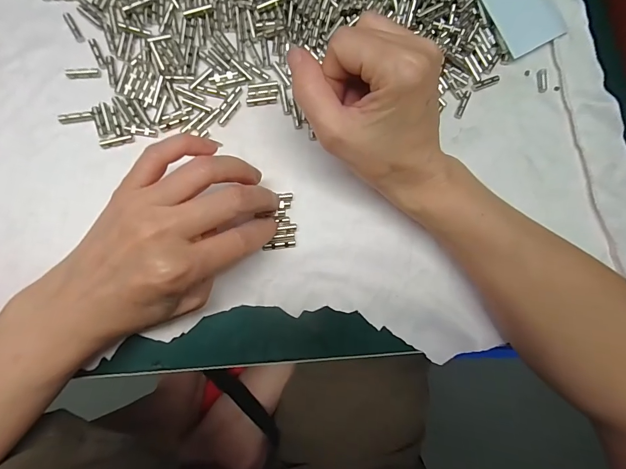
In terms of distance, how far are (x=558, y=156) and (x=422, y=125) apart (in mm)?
140

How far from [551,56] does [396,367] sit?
34.4 cm

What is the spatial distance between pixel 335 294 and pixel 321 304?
1.1cm

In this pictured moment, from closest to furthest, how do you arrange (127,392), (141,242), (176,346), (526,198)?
(141,242)
(176,346)
(526,198)
(127,392)

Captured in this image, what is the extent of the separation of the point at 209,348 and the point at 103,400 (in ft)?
0.915

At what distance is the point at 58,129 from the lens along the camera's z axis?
0.222m

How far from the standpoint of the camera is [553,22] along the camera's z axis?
25.2 centimetres

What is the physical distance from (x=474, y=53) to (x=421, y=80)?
0.119 meters

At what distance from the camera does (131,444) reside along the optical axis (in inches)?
9.46

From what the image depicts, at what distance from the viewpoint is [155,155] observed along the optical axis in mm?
175

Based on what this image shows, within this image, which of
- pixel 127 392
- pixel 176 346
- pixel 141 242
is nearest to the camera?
pixel 141 242

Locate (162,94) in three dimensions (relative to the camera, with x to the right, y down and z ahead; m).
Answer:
(-0.099, -0.092, 0.227)

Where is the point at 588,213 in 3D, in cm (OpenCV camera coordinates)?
(19.0, -1.5, 24.7)

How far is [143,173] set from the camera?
175 mm

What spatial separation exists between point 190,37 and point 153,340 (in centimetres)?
19.8

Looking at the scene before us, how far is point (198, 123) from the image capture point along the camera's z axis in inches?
8.95

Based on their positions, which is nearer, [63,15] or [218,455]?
[63,15]

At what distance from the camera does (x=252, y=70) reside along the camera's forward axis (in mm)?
232

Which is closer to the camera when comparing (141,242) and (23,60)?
(141,242)

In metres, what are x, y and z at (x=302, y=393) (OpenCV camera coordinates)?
(-0.012, 0.185, 0.433)

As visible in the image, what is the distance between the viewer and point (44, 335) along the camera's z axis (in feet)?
0.582

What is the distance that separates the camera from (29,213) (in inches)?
8.51
